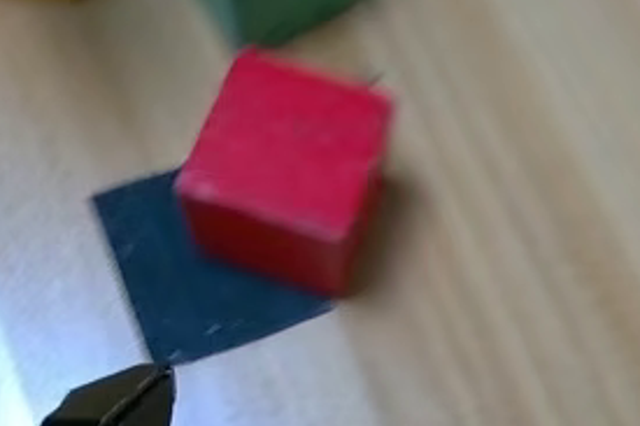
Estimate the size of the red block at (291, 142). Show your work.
Physical span ~ 4.9 cm
Edge pixels: (250, 268), (315, 73)
Span in the image = sqrt((315 - 250)**2 + (268 - 73)**2) = 206 px
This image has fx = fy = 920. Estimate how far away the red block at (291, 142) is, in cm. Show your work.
Depth = focal length * physical span / span in the image = 920 * 4.9 / 206 = 21.9 cm
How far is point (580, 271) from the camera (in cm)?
23.9
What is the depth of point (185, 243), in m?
0.239
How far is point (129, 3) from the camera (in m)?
0.260
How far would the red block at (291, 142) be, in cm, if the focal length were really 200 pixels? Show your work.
Depth = focal length * physical span / span in the image = 200 * 4.9 / 206 = 4.8 cm
